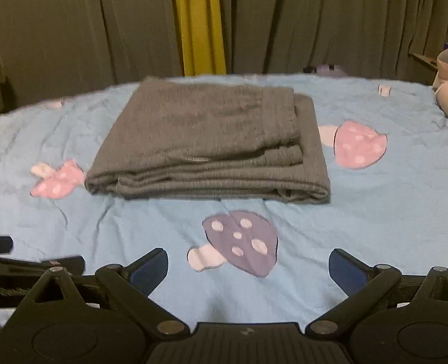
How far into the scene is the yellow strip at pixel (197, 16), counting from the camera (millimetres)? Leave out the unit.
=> 1047
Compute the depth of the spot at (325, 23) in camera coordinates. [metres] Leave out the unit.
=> 1.068
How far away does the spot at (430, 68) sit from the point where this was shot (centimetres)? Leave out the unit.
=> 90.0
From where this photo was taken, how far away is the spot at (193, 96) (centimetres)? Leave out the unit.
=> 44.2
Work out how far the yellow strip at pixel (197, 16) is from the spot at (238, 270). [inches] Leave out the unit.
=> 46.8
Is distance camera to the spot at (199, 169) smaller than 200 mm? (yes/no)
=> No.
